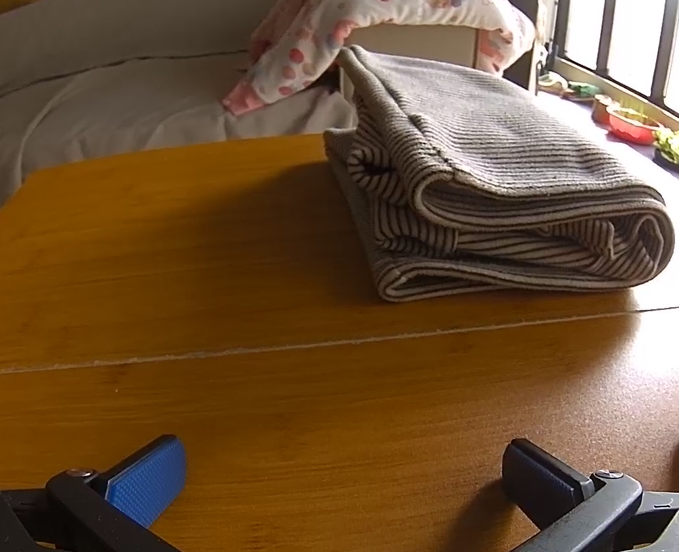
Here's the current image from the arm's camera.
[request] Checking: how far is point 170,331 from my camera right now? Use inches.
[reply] That's 8.2 in.
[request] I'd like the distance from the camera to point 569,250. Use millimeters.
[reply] It's 227 mm away.
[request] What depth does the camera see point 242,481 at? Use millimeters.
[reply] Maybe 148 mm.
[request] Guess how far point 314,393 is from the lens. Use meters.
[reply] Approximately 0.181 m.
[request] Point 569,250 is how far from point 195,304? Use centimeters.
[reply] They're about 18.3 cm apart.
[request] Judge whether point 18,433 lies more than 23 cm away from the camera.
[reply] No.
